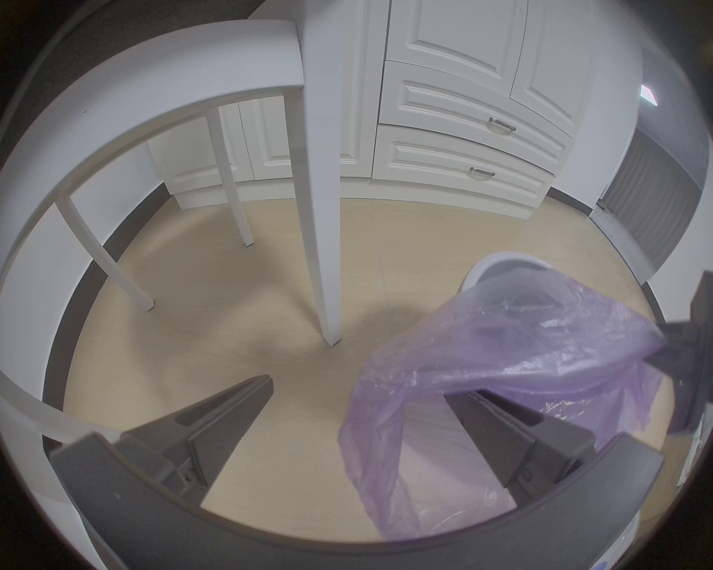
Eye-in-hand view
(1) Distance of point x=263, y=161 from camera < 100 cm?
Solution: yes
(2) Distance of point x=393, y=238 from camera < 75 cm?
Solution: yes
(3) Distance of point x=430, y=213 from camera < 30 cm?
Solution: no
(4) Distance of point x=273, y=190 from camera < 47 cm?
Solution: no
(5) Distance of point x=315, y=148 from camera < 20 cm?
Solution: yes
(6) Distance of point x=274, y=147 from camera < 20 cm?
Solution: no
